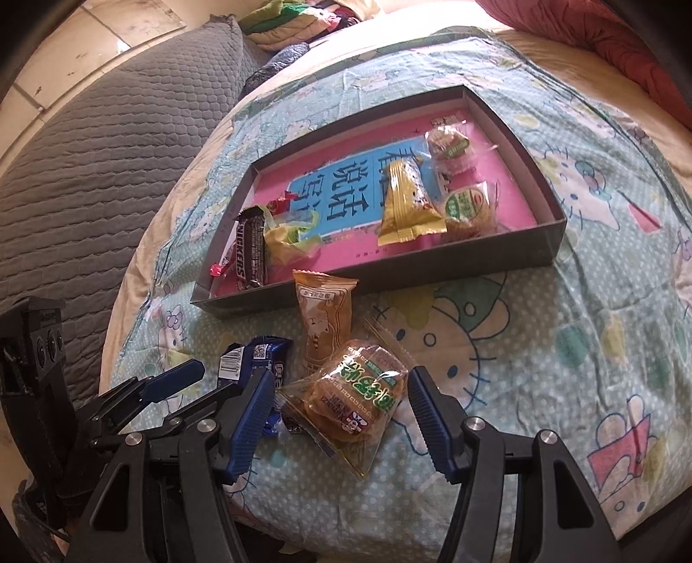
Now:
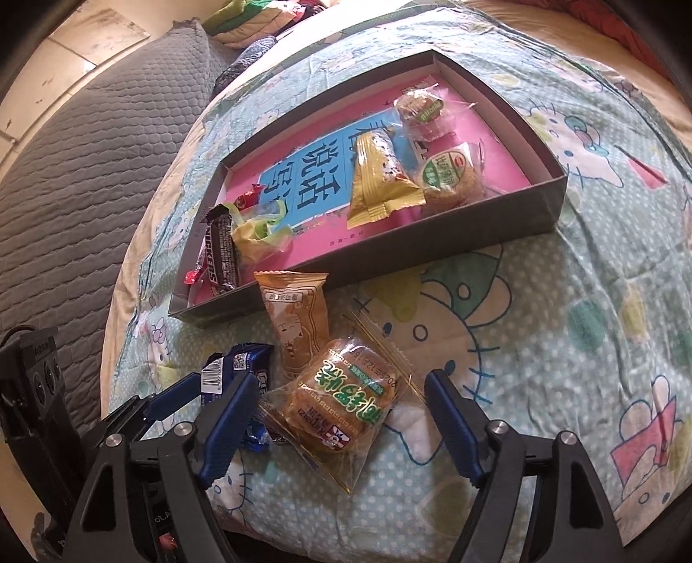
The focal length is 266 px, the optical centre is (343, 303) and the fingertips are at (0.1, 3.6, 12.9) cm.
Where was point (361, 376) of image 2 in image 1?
[376, 370]
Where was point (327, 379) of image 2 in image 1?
[347, 371]
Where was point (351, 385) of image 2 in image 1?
[368, 377]
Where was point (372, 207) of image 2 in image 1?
[401, 229]
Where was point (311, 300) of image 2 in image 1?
[341, 300]
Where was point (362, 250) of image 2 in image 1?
[384, 265]
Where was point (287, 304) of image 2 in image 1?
[320, 301]
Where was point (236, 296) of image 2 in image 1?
[264, 293]
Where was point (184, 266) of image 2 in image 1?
[210, 258]
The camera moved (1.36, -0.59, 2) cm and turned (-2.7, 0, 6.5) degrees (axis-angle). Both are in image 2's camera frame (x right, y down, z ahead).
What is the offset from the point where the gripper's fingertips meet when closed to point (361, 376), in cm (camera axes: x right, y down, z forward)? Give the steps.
Same point in image 1: (376, 370)
Lens distortion: small
With the camera's turn undone = (376, 370) rotated by (2.7, 0, -6.5) degrees = (382, 353)
Shift in y = 353 - 376 = -23 px
Pixels from centre = 353 - 303 = 50 px
Depth = (focal length × move down - pixels from centre × move ahead) / shift = (266 × (-0.59) - 50 × 2) / (-23) = (-156.94 - 100) / (-23) = -256.94 / (-23) = 11.2 cm
Right of the camera = (x - centre x) × depth / focal length = (361 - 343) × 11.2 / 266 = 0.8 cm
Down from the camera = (y - centre y) × depth / focal length = (376 - 303) × 11.2 / 266 = 3.1 cm
From the fingertips = (right, down, depth) - fingertips = (0.8, 3.1, 11.2) - (0.1, 3.6, 12.9) = (0.7, -0.5, -1.7) cm
If I closed now, would that point be between the fingertips? yes
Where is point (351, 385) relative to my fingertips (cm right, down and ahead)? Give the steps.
Same point in image 1: (368, 377)
Lens distortion: small
With the camera's turn undone = (368, 377) rotated by (2.7, 0, -6.5) degrees = (375, 360)
Shift in y = 360 - 385 = -25 px
Pixels from centre = 360 - 303 = 57 px
Depth = (focal length × move down - pixels from centre × move ahead) / shift = (266 × (-0.59) - 57 × 2) / (-25) = (-156.94 - 114) / (-25) = -270.94 / (-25) = 10.8 cm
Right of the camera = (x - centre x) × depth / focal length = (351 - 343) × 10.8 / 266 = 0.3 cm
Down from the camera = (y - centre y) × depth / focal length = (385 - 303) × 10.8 / 266 = 3.3 cm
From the fingertips = (right, down, depth) - fingertips = (0.3, 3.3, 10.8) - (0.1, 3.6, 12.9) = (0.2, -0.3, -2.1) cm
If I closed now, would that point be between the fingertips? yes
